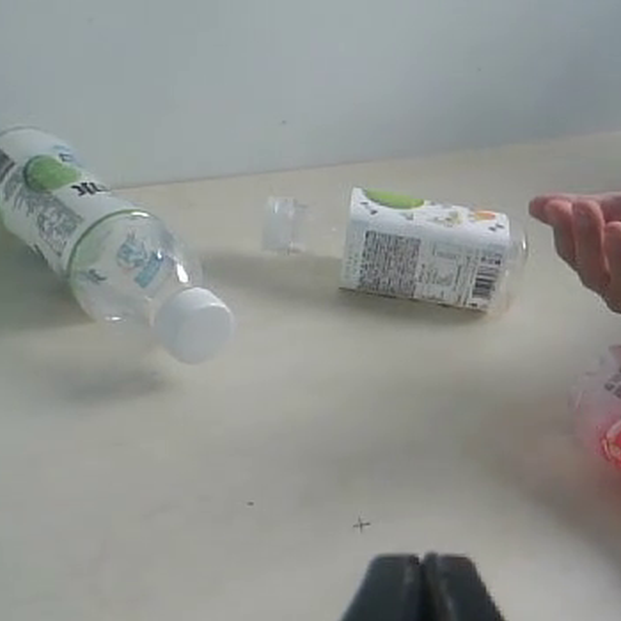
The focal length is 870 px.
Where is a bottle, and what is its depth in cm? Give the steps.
Position in the image: (130, 274)
Edges: (67, 279), (136, 207)
Apparent size = sqrt((136 - 67)^2 + (279 - 207)^2) = 100 px
Real size: about 5.7 cm
Depth = focal length * real size / apparent size = 870 * 5.7 / 100 = 49.6 cm
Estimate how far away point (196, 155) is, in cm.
70.1
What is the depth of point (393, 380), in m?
0.536
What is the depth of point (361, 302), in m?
0.602
